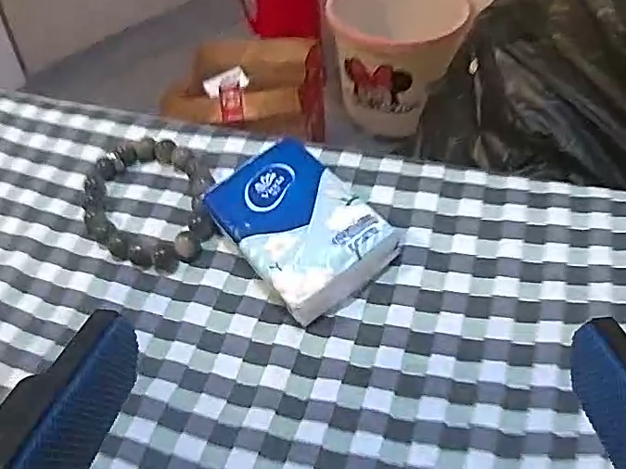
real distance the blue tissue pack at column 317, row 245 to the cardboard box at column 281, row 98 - 53 cm
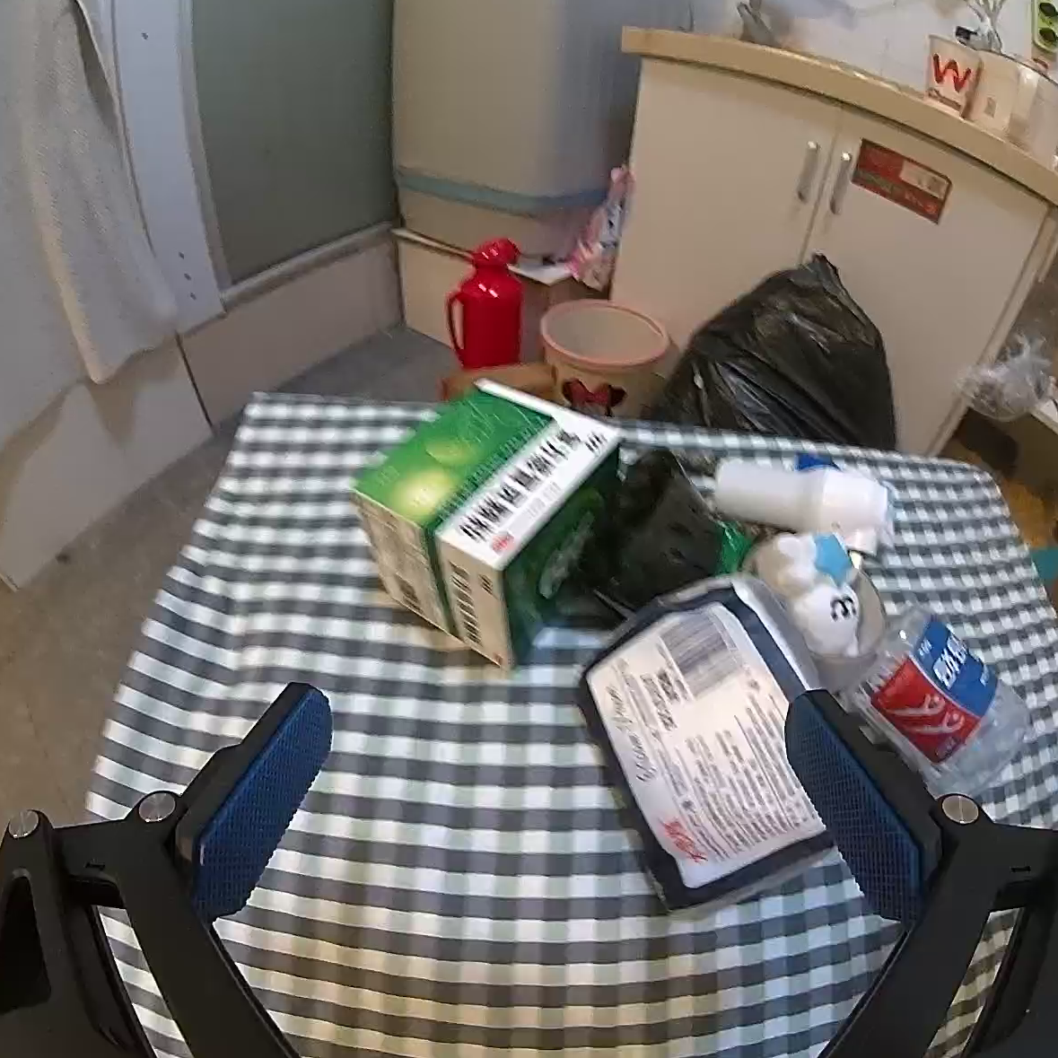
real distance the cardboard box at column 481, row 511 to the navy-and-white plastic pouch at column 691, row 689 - 10 cm
